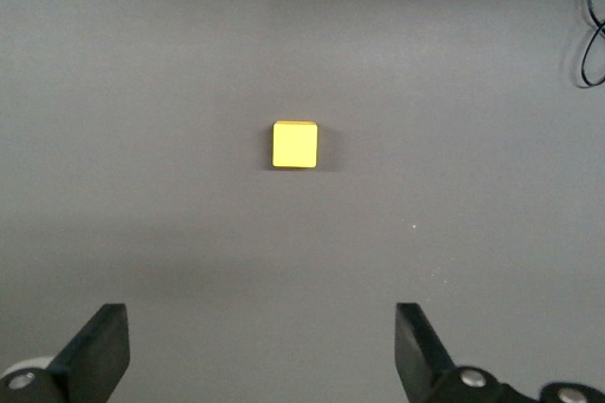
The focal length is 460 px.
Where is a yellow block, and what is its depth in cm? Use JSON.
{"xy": [296, 138], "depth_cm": 52.8}
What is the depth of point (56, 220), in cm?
60.3
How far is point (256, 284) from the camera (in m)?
0.609
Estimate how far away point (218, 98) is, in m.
0.575
